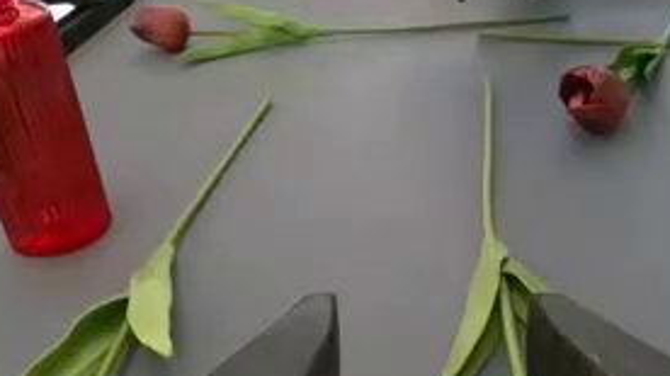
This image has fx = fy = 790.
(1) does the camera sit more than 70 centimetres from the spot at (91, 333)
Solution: nope
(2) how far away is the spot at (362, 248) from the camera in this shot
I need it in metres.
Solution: 0.37 metres or so.
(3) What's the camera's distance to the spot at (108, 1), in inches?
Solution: Roughly 27 inches from the viewpoint.
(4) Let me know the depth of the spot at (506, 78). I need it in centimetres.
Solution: Maybe 52 centimetres.
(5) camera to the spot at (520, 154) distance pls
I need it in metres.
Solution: 0.43 metres from the camera.
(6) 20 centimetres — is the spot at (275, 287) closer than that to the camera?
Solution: nope
